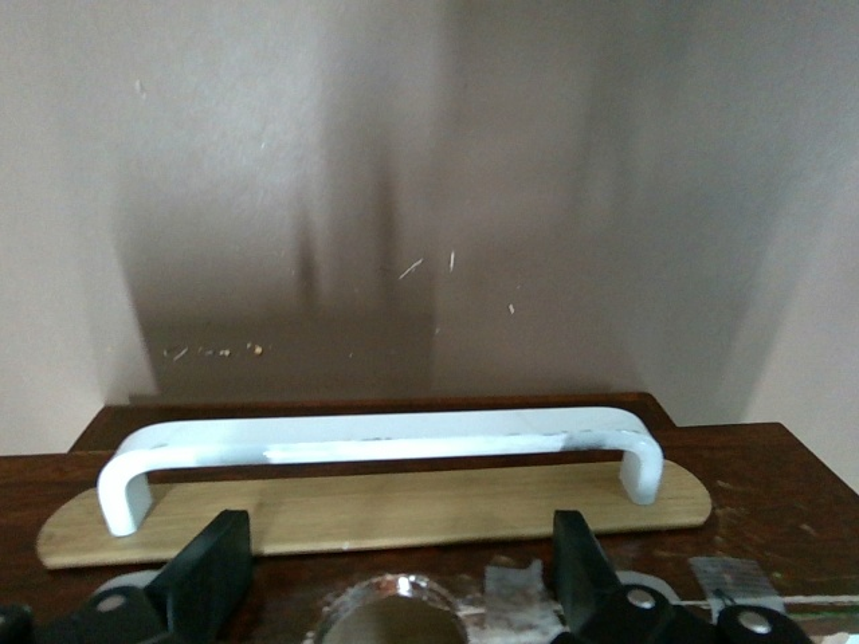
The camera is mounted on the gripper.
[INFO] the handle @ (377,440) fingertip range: 0.028 m.
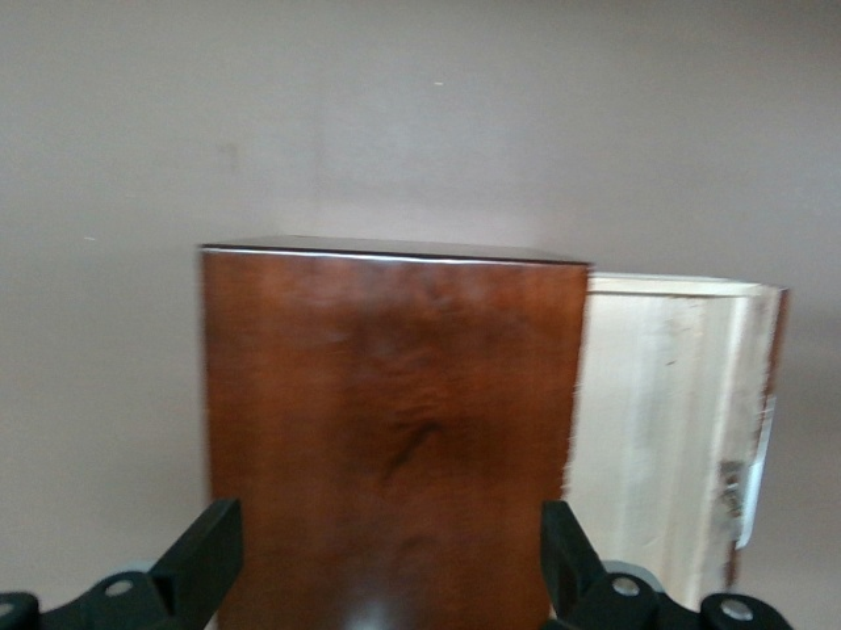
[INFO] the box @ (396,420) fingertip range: 0.188 m.
